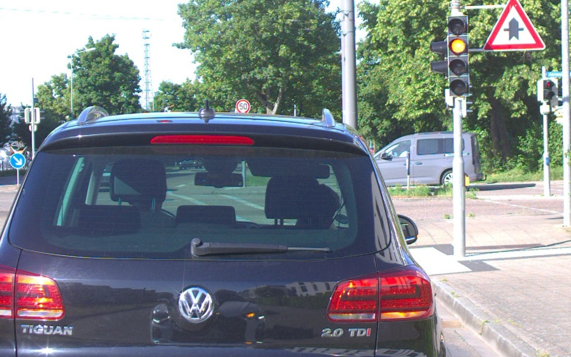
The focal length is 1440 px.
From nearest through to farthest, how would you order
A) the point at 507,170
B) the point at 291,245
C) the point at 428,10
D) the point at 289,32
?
1. the point at 291,245
2. the point at 428,10
3. the point at 507,170
4. the point at 289,32

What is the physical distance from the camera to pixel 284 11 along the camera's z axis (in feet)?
217

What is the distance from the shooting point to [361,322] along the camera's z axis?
4640mm

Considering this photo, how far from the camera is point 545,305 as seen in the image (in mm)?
13286

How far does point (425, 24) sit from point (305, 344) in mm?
47960

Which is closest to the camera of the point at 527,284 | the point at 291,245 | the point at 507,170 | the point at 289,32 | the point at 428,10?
the point at 291,245

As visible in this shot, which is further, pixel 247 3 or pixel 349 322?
pixel 247 3

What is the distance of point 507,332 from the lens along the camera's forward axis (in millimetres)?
11360

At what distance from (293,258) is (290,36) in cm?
6310

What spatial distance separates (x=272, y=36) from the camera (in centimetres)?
6758

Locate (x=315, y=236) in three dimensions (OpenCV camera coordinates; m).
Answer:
(0.10, 0.19, 4.77)

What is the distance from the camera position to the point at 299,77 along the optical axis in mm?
69244

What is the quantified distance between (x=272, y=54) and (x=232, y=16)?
216 inches

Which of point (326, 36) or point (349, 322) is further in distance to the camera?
point (326, 36)

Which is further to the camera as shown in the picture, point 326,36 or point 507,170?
point 326,36

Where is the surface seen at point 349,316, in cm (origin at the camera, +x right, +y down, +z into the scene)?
(21, 45, 471)

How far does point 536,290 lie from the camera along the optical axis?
14.5 metres

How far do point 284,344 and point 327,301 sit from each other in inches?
7.8

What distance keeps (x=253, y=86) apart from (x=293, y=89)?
1911mm

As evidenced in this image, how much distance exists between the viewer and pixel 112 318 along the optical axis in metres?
4.65

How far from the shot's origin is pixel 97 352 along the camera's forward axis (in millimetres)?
4694

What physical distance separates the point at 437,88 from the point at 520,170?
4657 mm

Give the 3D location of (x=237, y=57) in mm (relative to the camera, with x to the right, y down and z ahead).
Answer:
(-2217, -5621, 67060)
